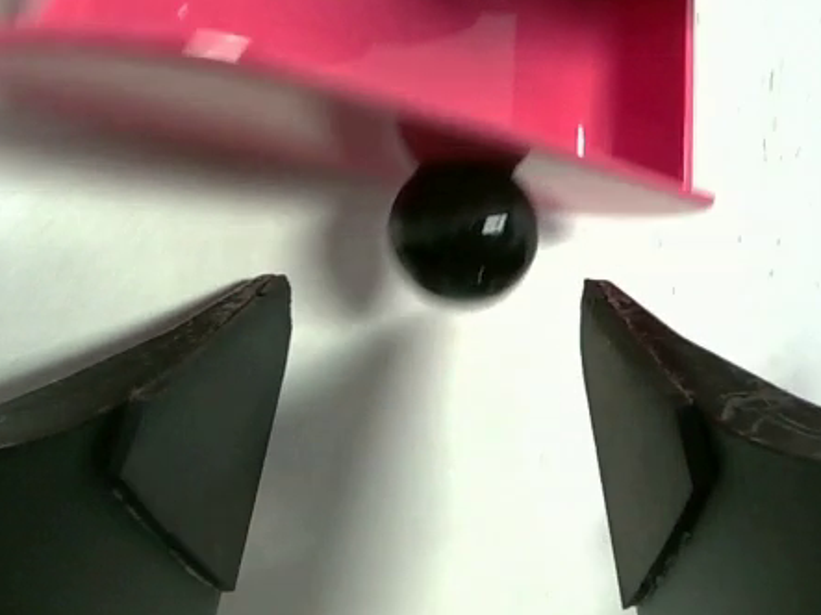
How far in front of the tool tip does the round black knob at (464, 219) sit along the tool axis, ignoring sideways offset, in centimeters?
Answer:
0.7
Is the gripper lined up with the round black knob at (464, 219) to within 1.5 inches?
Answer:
yes
